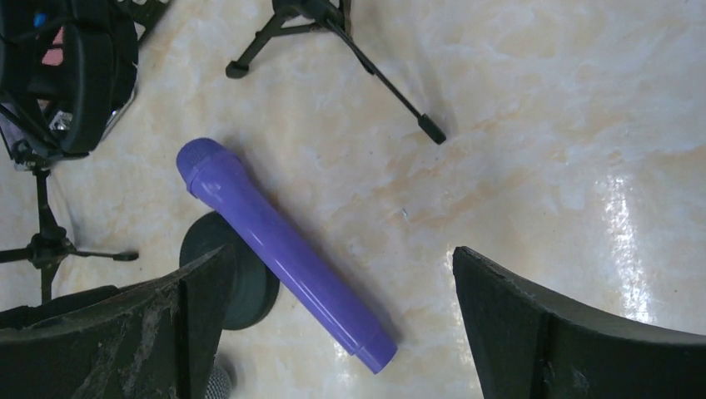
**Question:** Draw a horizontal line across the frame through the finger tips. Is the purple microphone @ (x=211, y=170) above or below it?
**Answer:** Above

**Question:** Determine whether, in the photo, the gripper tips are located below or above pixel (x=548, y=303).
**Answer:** Above

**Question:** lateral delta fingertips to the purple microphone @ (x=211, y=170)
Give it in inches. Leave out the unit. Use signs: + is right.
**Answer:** -4.2

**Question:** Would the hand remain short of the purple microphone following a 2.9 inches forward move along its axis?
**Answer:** Yes

